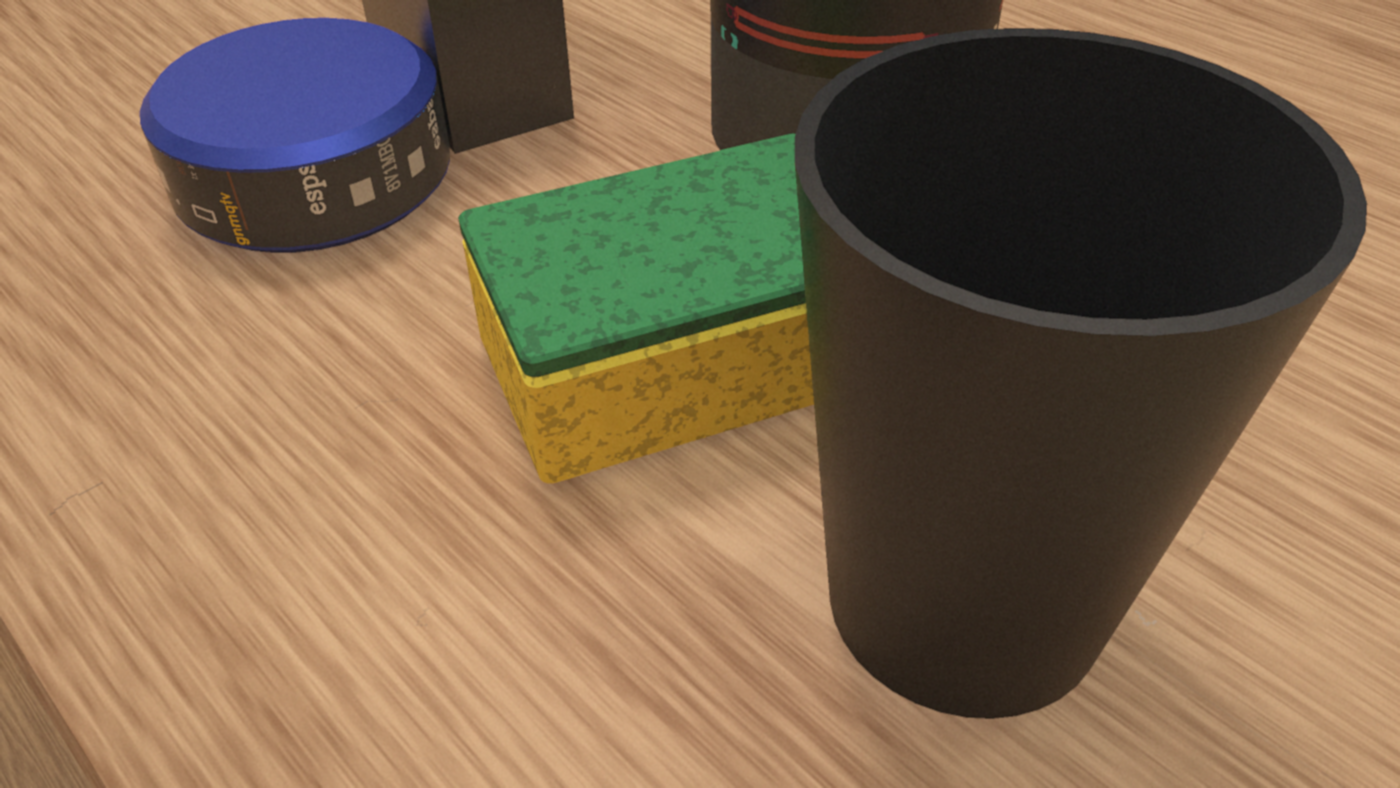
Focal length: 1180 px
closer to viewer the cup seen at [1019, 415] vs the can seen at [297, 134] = cup
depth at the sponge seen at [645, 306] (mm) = 258
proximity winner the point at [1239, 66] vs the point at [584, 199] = point at [584, 199]
